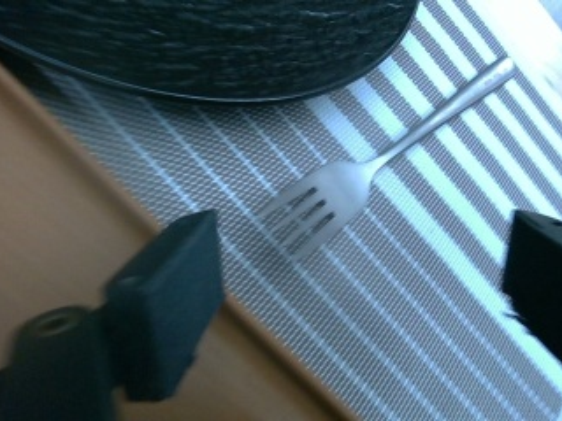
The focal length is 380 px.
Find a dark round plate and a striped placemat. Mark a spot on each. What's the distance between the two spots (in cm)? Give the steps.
Dark round plate: pixel (202, 35), depth ≈ 12.8 cm
Striped placemat: pixel (448, 288), depth ≈ 16.0 cm
Gap across the image ≈ 13.1 cm
Depth gap = 16.0 - 12.8 = 3.2 cm
Straight-line distance = √(gap across the image² + depth gap²) = √(13.1² + 3.2²) = 13.5 cm
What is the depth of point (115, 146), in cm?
12.0
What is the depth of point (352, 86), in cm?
16.5
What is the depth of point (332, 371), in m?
0.131
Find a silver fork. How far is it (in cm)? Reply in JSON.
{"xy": [324, 202], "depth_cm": 14.4}
